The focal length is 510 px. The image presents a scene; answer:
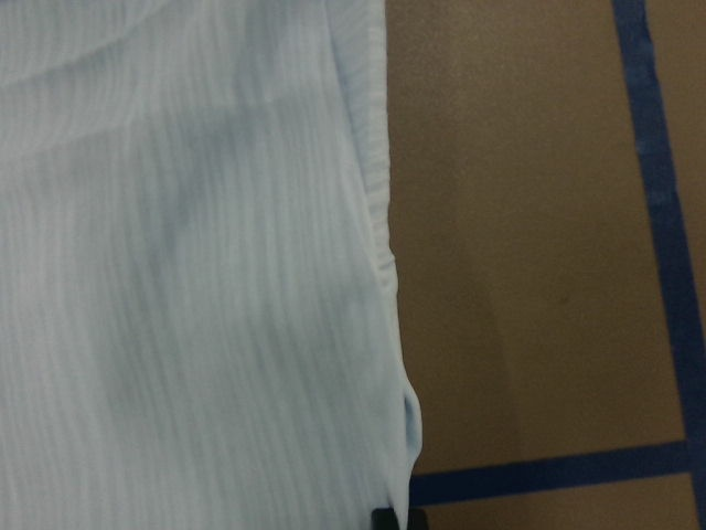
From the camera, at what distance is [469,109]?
0.526 ft

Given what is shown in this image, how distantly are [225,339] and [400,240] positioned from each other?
0.205 feet

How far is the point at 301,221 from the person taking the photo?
0.512ft

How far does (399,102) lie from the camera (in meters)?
0.16

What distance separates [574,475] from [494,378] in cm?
3.7

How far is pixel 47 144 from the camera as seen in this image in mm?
167

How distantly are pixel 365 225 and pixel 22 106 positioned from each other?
0.402 feet

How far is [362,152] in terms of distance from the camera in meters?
0.15

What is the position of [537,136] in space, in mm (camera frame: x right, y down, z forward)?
(57, -39, 159)

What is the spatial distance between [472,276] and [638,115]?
7.1 centimetres

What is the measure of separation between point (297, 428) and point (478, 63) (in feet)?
0.41

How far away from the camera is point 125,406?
160 mm

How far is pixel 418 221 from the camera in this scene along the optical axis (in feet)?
0.53

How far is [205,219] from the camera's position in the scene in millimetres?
160

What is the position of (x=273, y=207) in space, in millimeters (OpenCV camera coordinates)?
(-25, -17, 158)

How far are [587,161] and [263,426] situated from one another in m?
0.13

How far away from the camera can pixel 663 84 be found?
156mm

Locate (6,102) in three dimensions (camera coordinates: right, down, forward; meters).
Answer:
(-0.117, -0.054, 0.170)
